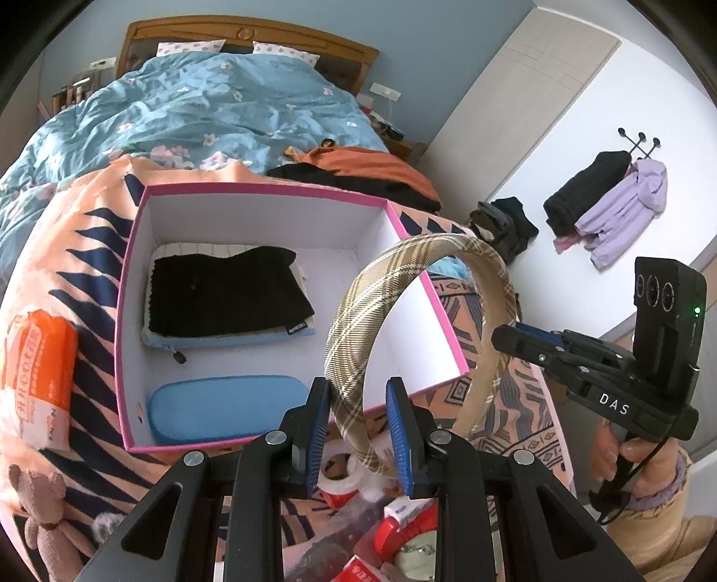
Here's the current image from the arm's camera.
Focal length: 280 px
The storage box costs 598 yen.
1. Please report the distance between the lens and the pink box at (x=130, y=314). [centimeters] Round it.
17
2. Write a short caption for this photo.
Gripper holding a plaid headband by an open box
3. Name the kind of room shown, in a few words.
a bedroom
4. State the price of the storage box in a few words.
598 yen
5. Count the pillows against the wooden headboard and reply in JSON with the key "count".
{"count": 2}
